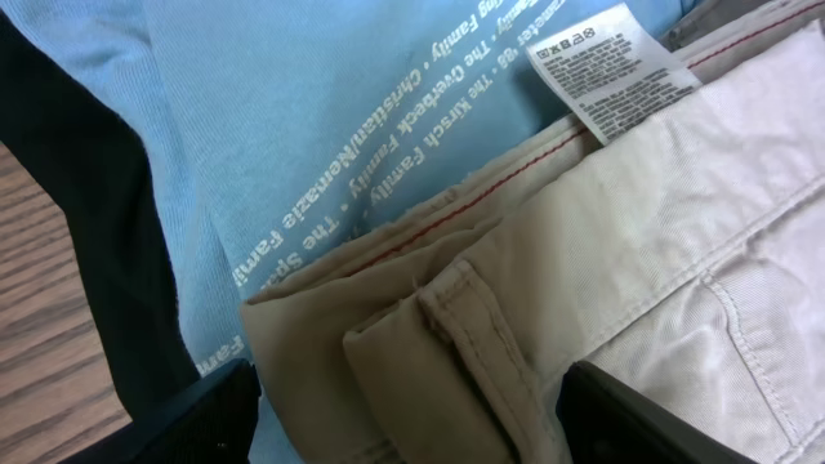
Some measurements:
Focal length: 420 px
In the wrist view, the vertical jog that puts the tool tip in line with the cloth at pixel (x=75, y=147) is 4.2 cm up.
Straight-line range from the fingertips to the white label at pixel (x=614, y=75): 9.9 cm.
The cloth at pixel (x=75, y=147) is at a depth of 12.5 cm.
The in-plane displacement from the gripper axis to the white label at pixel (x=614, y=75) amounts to 5.7 cm to the right and 6.2 cm up.
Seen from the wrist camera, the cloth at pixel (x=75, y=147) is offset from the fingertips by 10.1 cm to the left.
